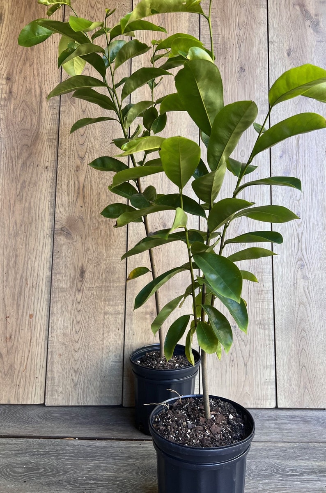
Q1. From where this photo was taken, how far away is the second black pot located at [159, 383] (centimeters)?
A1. Around 111.1 centimeters

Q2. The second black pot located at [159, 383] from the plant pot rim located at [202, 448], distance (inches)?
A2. Around 12.4 inches

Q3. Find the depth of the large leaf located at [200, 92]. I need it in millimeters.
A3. Around 749 millimeters

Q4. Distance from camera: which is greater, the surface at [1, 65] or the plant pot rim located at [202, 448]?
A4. The surface at [1, 65]

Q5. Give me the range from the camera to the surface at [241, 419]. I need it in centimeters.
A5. Around 90.2 centimeters

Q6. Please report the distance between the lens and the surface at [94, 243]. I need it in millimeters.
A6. Around 1292 millimeters

